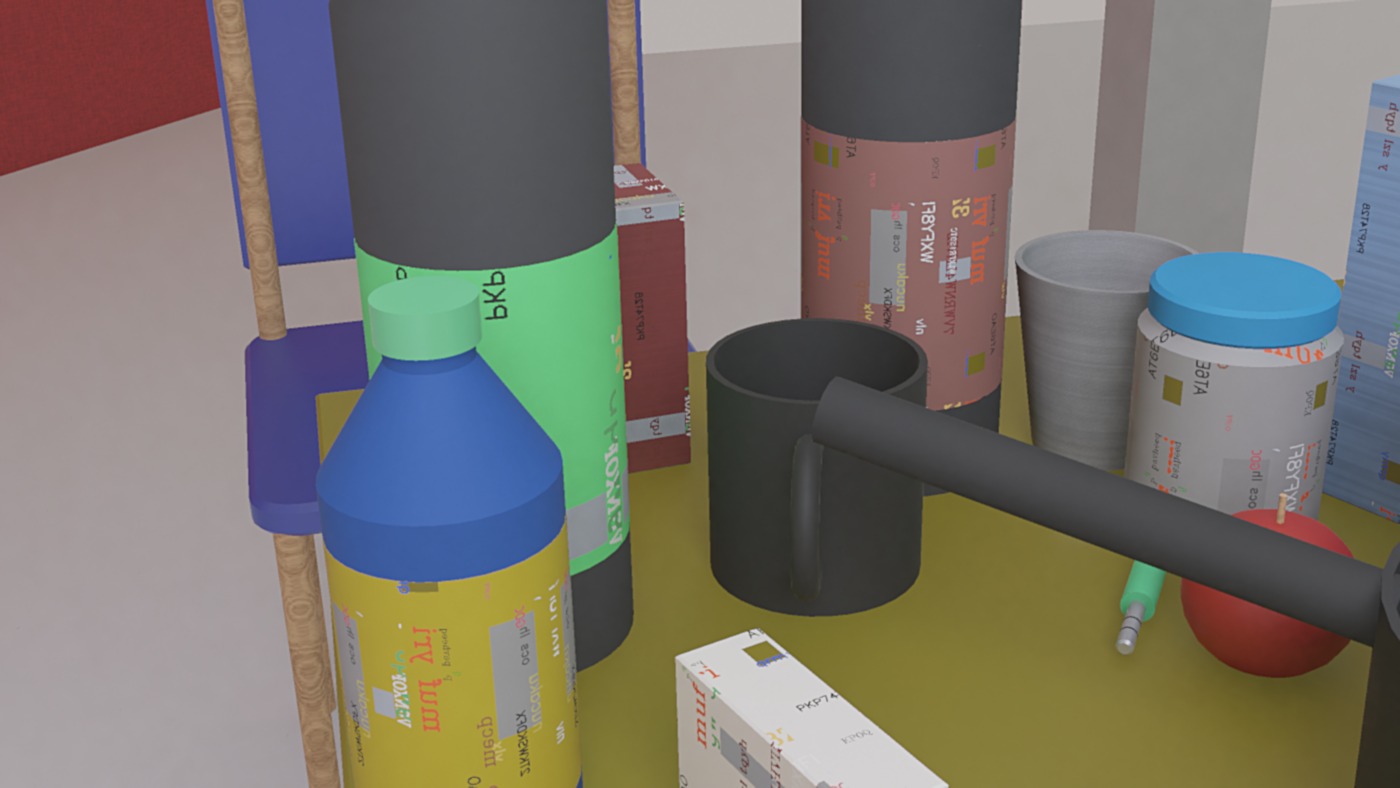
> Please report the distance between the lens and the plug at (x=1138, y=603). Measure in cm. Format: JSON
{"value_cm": 61.4}
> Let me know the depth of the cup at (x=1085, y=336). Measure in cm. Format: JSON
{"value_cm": 70.2}
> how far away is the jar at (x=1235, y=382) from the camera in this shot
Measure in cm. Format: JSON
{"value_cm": 62.9}
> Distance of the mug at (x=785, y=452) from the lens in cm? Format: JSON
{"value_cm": 60.3}
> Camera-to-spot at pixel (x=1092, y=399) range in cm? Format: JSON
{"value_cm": 71.6}
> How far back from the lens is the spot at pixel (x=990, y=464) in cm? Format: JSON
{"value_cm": 49.5}
